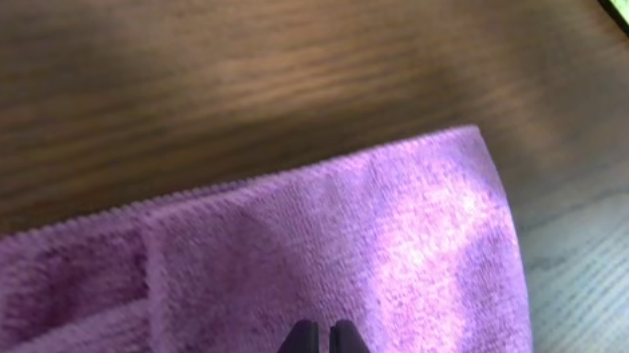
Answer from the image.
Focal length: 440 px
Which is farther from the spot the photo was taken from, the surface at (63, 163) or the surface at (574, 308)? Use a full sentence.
Looking at the surface at (63, 163) and the surface at (574, 308), the one further back is the surface at (574, 308).
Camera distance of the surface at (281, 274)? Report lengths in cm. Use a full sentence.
The depth at the surface at (281, 274) is 10.1 centimeters.
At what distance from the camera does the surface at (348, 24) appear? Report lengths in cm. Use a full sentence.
The surface at (348, 24) sits 17.8 centimeters from the camera.
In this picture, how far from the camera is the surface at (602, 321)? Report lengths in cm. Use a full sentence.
Seen from the camera, the surface at (602, 321) lies at a depth of 20.6 centimeters.
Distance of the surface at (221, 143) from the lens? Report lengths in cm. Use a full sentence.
The estimated depth of the surface at (221, 143) from the camera is 14.5 centimeters.
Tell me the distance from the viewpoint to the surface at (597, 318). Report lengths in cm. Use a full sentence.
Seen from the camera, the surface at (597, 318) lies at a depth of 20.5 centimeters.
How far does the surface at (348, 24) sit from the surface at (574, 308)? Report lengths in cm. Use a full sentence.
The Euclidean distance from the surface at (574, 308) to the surface at (348, 24) measures 16.6 centimeters.
